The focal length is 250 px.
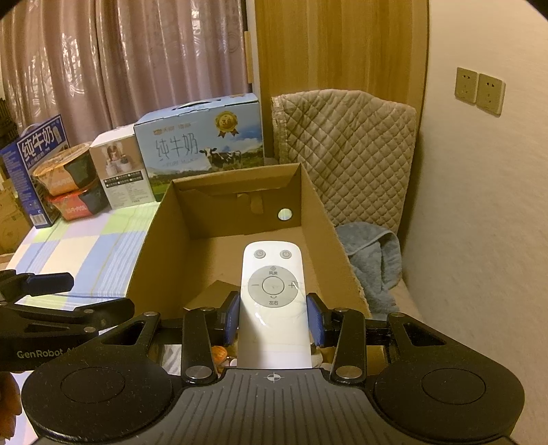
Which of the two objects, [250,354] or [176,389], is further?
[250,354]

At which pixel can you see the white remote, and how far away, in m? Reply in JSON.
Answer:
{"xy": [272, 291], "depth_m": 0.139}

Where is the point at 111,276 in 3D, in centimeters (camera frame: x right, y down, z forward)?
(-30.0, 7.3, 39.7)

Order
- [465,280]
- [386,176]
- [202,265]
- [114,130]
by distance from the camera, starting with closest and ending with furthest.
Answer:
[202,265] → [114,130] → [465,280] → [386,176]

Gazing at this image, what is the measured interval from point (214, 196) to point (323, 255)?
0.200m

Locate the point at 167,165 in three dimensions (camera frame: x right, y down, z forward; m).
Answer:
(-0.236, -0.158, 0.517)

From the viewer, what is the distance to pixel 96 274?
401 mm

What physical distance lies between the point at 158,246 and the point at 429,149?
2.513 ft

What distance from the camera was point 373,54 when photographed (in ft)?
1.704

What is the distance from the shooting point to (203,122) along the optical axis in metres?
0.473

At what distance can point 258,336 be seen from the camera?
4.77 inches

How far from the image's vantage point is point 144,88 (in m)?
1.163

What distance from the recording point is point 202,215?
0.422 meters

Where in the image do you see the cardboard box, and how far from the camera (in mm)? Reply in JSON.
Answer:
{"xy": [318, 212], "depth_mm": 311}

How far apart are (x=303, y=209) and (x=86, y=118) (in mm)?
1627

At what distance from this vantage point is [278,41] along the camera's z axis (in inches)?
19.41

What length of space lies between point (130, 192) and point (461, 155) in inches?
33.28

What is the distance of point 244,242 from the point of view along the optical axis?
445 millimetres

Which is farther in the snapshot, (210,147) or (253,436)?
(210,147)
